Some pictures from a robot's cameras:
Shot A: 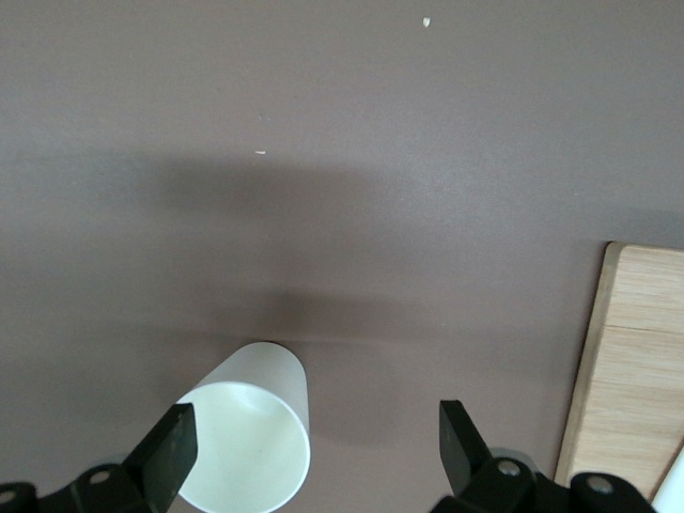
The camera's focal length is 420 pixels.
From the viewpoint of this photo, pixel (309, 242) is 27 centimeters away.
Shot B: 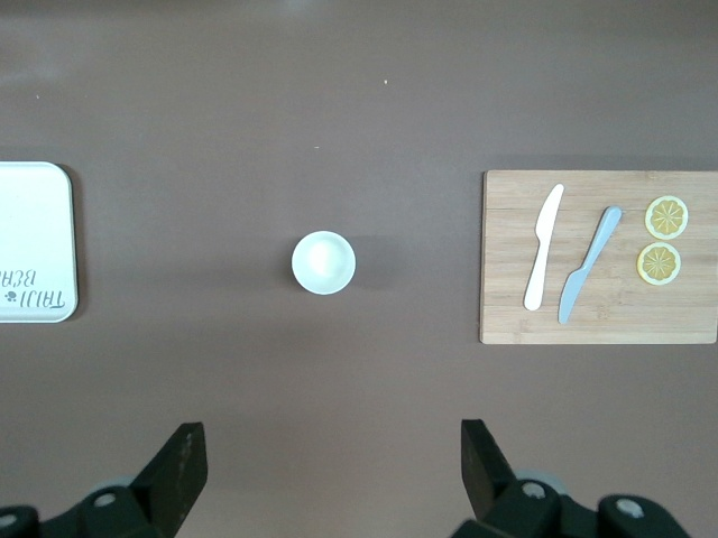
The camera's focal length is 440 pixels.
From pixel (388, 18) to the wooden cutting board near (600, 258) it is 43 centimeters.
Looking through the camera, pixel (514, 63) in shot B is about 58 centimeters away.
